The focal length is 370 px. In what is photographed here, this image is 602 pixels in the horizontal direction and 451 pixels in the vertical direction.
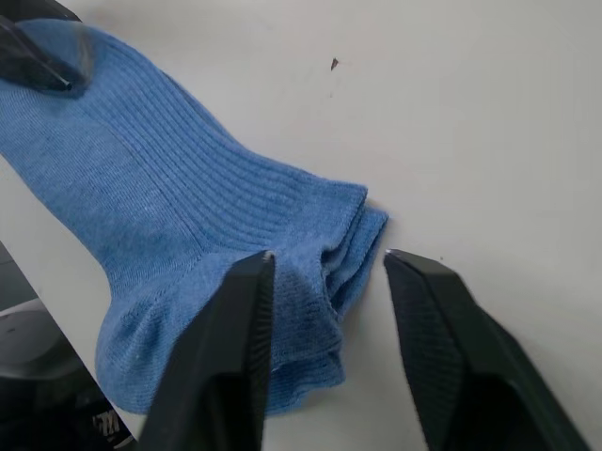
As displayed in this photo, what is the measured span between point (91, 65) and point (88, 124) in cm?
3.8

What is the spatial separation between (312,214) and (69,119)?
0.434 feet

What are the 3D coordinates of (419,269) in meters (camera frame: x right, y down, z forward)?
(0.026, 0.010, 0.079)

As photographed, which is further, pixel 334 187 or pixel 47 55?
pixel 47 55

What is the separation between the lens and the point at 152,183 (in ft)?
0.497

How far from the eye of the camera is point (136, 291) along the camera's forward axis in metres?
0.132

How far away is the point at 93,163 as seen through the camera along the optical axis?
6.23 inches

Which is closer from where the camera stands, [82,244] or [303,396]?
[303,396]

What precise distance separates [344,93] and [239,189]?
6.2 centimetres

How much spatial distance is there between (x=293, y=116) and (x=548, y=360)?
127 mm

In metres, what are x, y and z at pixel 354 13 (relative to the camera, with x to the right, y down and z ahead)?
(0.026, -0.101, 0.176)

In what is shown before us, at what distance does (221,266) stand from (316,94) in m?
0.087

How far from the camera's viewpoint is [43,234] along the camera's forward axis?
0.175 meters

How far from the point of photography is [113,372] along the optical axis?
0.381ft

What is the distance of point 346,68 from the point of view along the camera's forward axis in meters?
0.163

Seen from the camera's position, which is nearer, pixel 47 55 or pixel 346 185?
pixel 346 185

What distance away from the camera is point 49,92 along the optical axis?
18.2 centimetres

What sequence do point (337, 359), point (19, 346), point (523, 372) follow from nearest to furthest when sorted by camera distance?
point (523, 372), point (337, 359), point (19, 346)

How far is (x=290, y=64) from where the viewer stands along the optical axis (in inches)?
6.82

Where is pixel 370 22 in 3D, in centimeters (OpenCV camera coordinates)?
(3.3, -9.4, 17.1)

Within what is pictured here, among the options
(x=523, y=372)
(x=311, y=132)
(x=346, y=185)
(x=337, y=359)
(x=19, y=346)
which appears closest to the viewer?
(x=523, y=372)

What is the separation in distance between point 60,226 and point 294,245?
0.125 meters

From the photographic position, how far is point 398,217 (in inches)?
5.08
